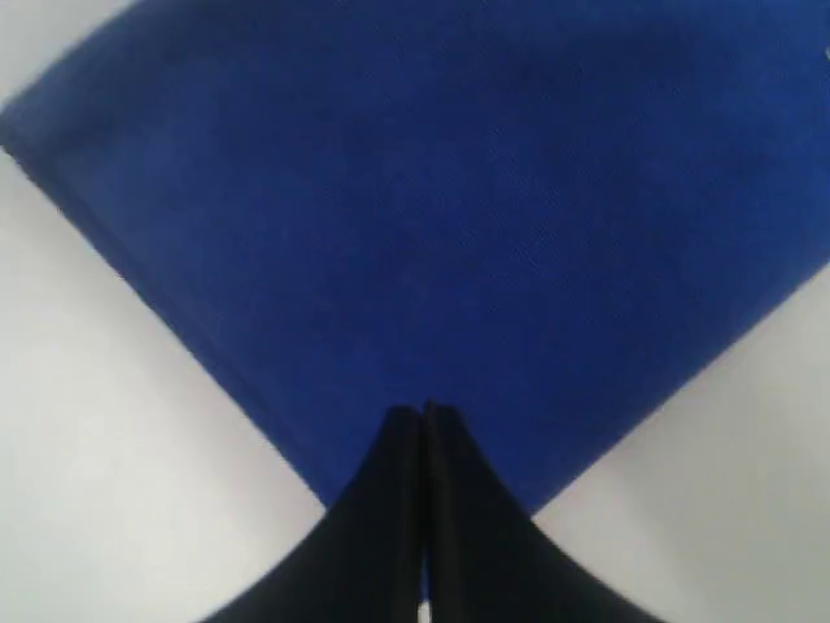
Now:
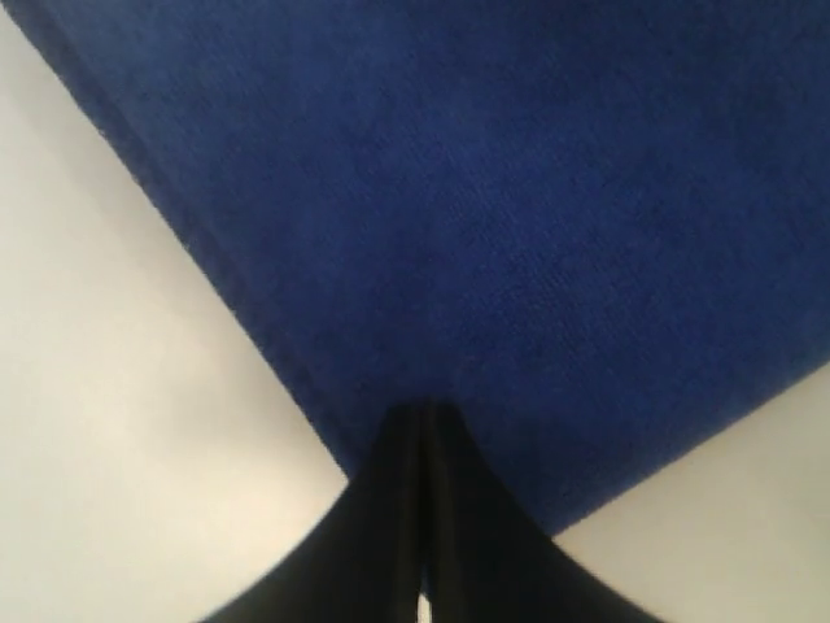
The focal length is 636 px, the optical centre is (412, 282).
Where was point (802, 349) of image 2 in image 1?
[585, 431]
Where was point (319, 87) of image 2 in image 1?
[277, 246]
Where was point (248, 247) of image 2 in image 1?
[219, 353]
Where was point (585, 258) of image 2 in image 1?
[452, 369]
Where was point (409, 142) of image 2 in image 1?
[337, 286]
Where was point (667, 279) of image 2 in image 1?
[503, 384]
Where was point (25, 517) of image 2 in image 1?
[20, 549]
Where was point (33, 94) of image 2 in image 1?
[50, 225]
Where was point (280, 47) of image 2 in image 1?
[251, 217]
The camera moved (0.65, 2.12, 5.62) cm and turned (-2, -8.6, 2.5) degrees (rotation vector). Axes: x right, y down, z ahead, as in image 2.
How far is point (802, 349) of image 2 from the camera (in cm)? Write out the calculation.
In image 1: (585, 431)
Lens distortion: small
Corrected for the turn = (585, 431) rotated by (2, 8.6, -2.5) degrees = (697, 405)
Parallax in x = 697 − 802 = -105 px
Pixels from centre = 697 − 412 = 285 px
Depth = (focal length × move right − pixels from centre × move ahead) / parallax = (636 × 0.65 − 285 × 5.62) / (-105) = (413.4 − 1601.7) / (-105) = -1188.3 / (-105) = 11.3 cm
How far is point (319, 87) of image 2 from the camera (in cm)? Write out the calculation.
In image 1: (277, 246)
Lens distortion: small
Corrected for the turn = (277, 246) rotated by (2, 8.6, -2.5) degrees = (372, 228)
Parallax in y = 228 − 87 = 141 px
Pixels from centre = 228 − 282 = -54 px
Depth = (focal length × move down − pixels from centre × move ahead) / parallax = (636 × 2.12 − (-54) × 5.62) / 141 = (1348.32 − (-303.48)) / 141 = 1651.8 / 141 = 11.7 cm
